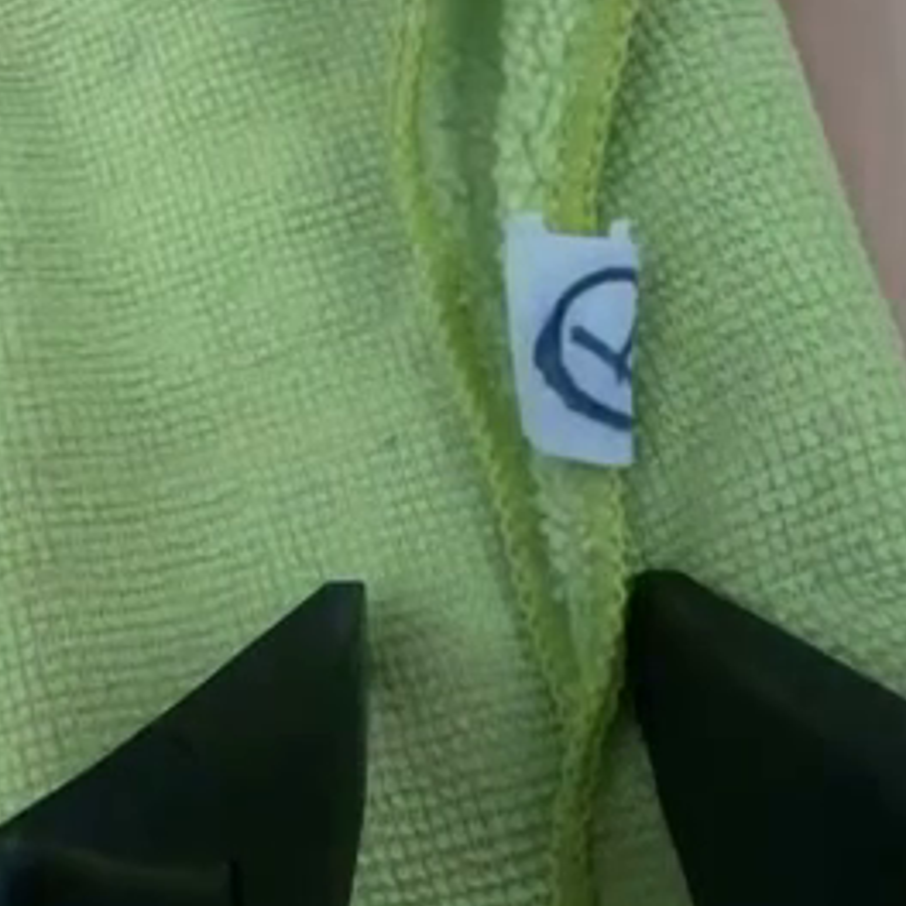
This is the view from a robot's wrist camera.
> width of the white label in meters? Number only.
0.011
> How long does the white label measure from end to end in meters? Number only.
0.021
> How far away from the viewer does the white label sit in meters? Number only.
0.102
